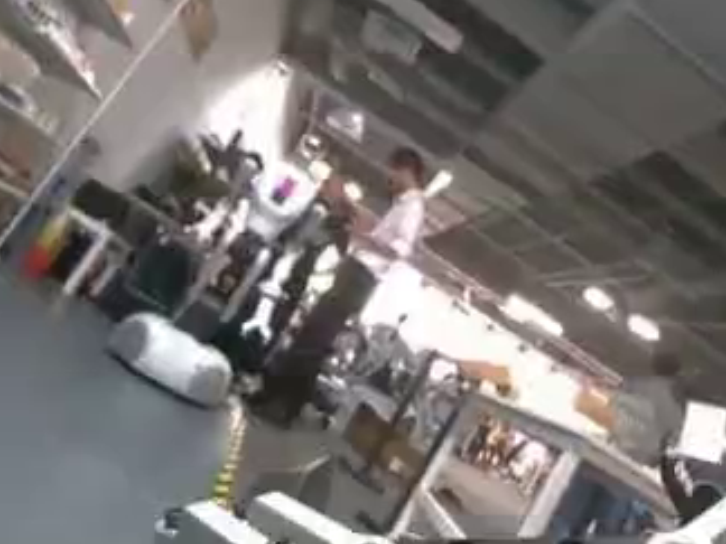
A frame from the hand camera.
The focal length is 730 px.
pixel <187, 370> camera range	3.88 m
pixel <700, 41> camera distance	3.87 m
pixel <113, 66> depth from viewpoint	4.18 m
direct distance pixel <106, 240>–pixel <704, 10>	4.04 m
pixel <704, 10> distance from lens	3.65 m
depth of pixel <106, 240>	5.27 m
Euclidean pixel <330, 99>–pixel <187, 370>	4.57 m
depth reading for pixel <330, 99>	7.79 m
